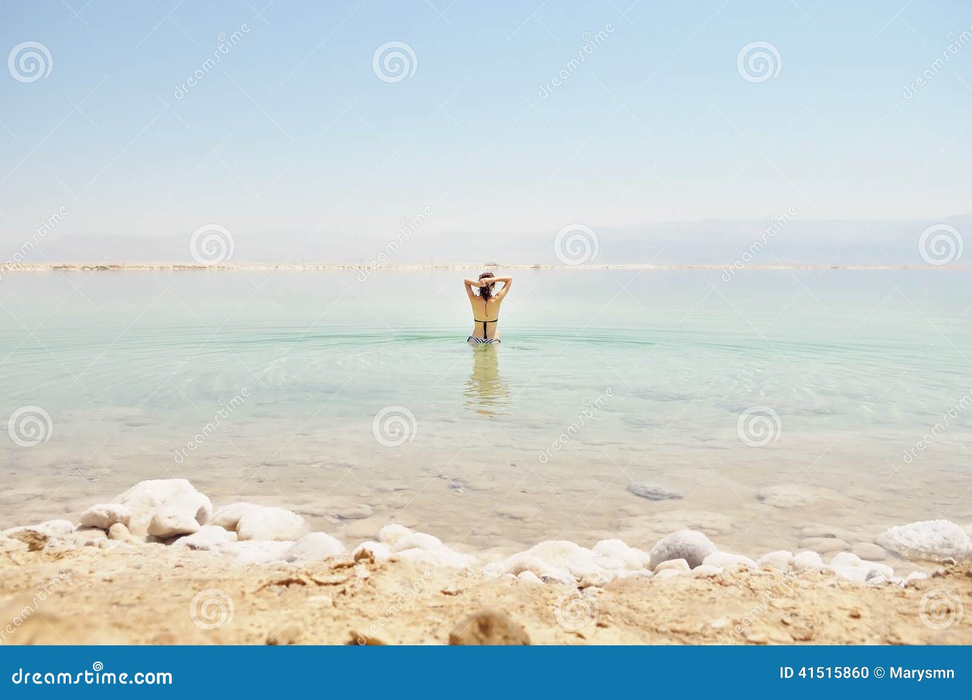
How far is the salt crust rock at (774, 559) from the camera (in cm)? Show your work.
Opposite edges: (757, 560), (791, 565)
True span ~ 28.9 cm
Span in pixels = sqrt((791 - 757)**2 + (565 - 560)**2) = 34 px
Focal length ~ 650 px
Distance from the camera = focal length * true span / span in pixels = 650 * 28.9 / 34 = 552.5 cm
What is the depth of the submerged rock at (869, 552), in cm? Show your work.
Opposite edges: (850, 548), (887, 554)
True span ~ 33.5 cm
Span in pixels = sqrt((887 - 850)**2 + (554 - 548)**2) = 37 px
Distance from the camera = focal length * true span / span in pixels = 650 * 33.5 / 37 = 588.5 cm
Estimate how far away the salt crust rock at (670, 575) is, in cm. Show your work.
Opposite edges: (654, 574), (687, 572)
True span ~ 24.0 cm
Span in pixels = sqrt((687 - 654)**2 + (574 - 572)**2) = 33 px
Distance from the camera = focal length * true span / span in pixels = 650 * 24.0 / 33 = 472.7 cm
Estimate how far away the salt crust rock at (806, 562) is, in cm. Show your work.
Opposite edges: (791, 564), (823, 563)
True span ~ 25.6 cm
Span in pixels = sqrt((823 - 791)**2 + (564 - 563)**2) = 32 px
Distance from the camera = focal length * true span / span in pixels = 650 * 25.6 / 32 = 520.0 cm
